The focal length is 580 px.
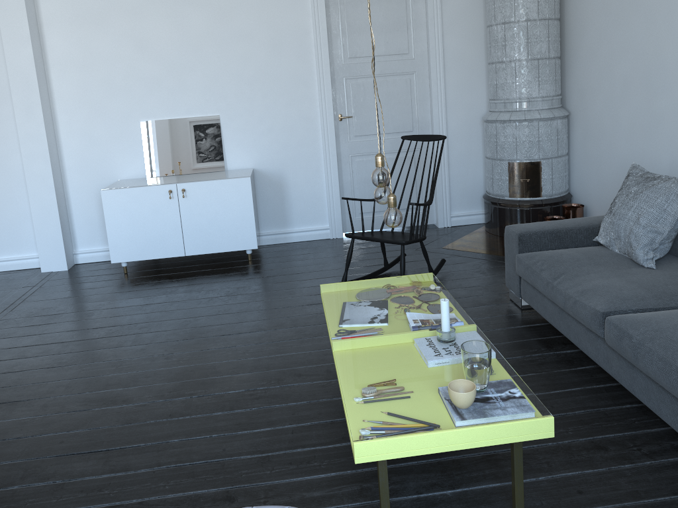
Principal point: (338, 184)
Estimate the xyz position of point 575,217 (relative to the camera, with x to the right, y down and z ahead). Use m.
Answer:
(1.95, 0.27, 4.80)

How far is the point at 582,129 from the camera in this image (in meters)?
4.84

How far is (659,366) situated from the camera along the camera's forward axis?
6.95 feet

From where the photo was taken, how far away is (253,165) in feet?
17.5

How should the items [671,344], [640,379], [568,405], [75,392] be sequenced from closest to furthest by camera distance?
[671,344] < [640,379] < [568,405] < [75,392]

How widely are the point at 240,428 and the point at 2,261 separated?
3795mm

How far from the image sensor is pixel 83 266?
17.1 feet

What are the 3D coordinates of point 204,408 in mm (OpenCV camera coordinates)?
(-617, 1031, 2682)

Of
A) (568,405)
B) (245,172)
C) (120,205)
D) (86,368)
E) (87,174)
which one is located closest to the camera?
(568,405)

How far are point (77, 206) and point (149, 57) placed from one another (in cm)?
149

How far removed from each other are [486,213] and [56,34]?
13.4 feet

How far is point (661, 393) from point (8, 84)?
522cm

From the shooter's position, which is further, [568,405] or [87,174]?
[87,174]

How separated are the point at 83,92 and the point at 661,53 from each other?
451 centimetres

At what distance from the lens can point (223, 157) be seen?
527 centimetres

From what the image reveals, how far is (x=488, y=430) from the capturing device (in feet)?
5.60

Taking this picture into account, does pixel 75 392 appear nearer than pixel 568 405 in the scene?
No

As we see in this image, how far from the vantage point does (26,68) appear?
4831 millimetres

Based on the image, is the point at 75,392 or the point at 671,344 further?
the point at 75,392

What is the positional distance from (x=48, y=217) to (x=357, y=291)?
5766 mm

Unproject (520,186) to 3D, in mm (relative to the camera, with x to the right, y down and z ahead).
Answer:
(1541, 14, 4961)

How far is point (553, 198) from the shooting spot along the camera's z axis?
495 centimetres

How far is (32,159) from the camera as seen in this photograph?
16.2 feet
